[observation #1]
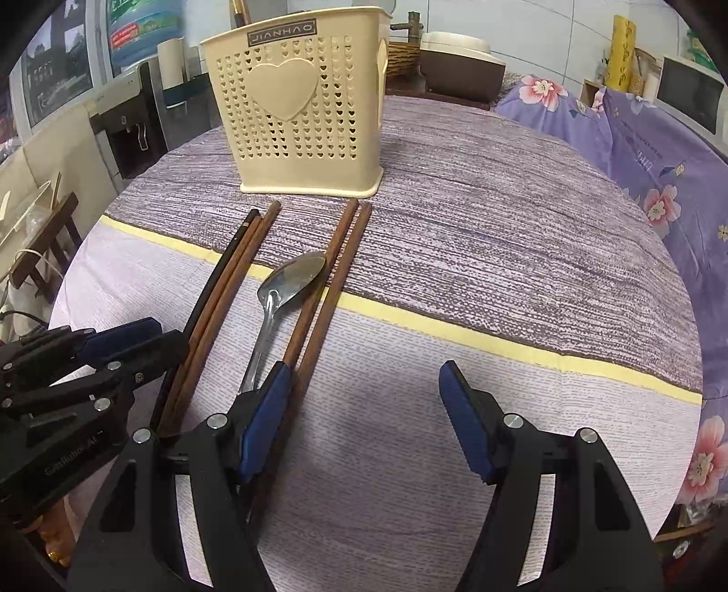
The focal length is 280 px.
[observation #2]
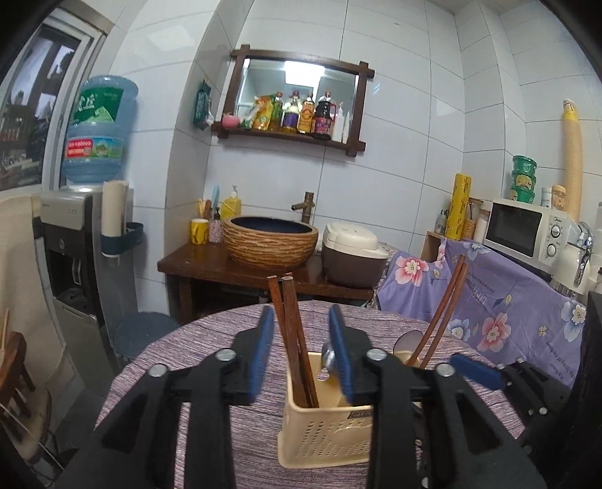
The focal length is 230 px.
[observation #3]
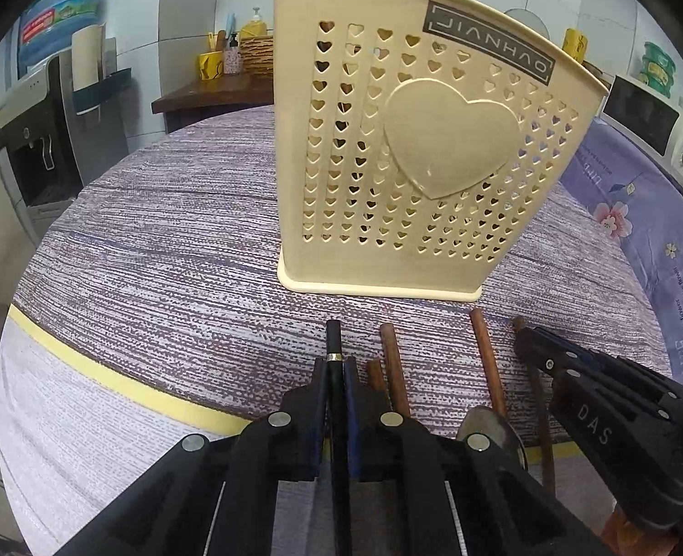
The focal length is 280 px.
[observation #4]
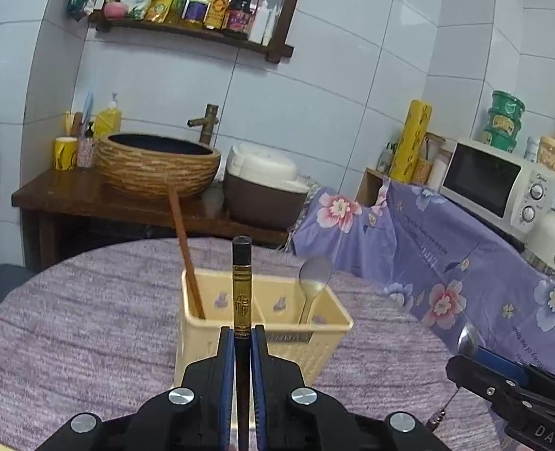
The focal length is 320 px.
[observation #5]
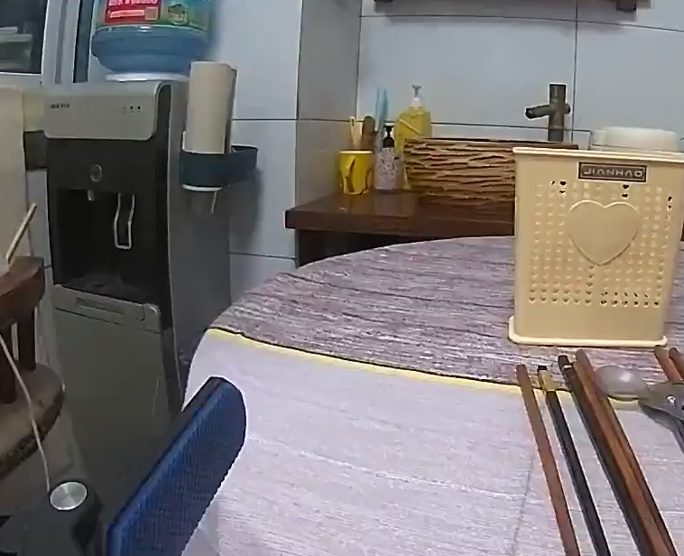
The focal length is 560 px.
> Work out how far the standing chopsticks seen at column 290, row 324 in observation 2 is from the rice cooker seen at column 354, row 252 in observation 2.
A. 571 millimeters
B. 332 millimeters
A. 571 millimeters
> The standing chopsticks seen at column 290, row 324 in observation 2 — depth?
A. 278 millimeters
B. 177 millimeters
B. 177 millimeters
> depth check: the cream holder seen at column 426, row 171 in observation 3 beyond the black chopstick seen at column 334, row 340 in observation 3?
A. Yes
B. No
B. No
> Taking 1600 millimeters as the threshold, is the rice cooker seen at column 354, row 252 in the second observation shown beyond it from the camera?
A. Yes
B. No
B. No
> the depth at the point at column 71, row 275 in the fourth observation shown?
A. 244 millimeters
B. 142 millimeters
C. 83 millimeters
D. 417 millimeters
D. 417 millimeters
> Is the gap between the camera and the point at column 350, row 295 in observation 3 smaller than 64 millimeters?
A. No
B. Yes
A. No
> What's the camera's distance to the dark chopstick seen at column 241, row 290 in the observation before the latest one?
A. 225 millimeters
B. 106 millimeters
B. 106 millimeters
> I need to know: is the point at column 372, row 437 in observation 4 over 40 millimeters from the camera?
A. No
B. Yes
B. Yes
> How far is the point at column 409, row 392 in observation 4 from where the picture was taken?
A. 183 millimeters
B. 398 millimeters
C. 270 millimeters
B. 398 millimeters
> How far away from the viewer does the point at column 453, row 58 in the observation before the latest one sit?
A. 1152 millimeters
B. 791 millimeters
A. 1152 millimeters
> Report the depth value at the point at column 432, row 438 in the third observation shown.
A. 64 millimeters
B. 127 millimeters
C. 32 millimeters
A. 64 millimeters
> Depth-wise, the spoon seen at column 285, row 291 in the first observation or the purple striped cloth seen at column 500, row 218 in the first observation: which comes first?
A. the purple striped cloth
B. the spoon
B. the spoon
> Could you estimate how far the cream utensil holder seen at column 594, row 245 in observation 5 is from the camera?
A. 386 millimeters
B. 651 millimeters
A. 386 millimeters
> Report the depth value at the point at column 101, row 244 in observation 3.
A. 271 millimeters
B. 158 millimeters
B. 158 millimeters
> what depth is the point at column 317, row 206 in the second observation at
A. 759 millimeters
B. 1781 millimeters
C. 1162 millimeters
C. 1162 millimeters
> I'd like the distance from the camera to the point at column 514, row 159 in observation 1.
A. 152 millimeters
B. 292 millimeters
B. 292 millimeters
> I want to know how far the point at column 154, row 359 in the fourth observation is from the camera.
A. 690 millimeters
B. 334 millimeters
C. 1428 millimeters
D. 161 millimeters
B. 334 millimeters
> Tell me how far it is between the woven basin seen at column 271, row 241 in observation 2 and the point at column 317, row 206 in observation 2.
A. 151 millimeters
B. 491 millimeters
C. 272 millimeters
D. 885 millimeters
B. 491 millimeters
